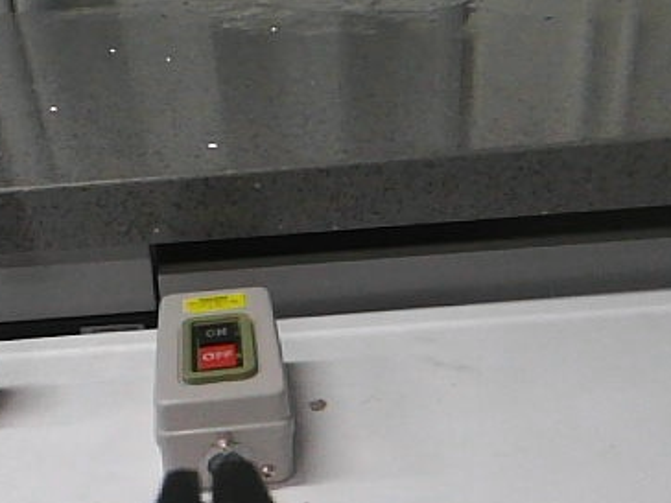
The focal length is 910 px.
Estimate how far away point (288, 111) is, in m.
0.59
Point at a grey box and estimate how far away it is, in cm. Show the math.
Pixel: (222, 386)
Opposite edges: (155, 387), (290, 387)
Size in pixels = 290 - 155 = 135 px
Real size: about 5.8 cm
Distance = focal length * real size / size in pixels = 910 * 5.8 / 135 = 39.1 cm
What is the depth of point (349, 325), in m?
0.52
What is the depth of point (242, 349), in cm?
40.6
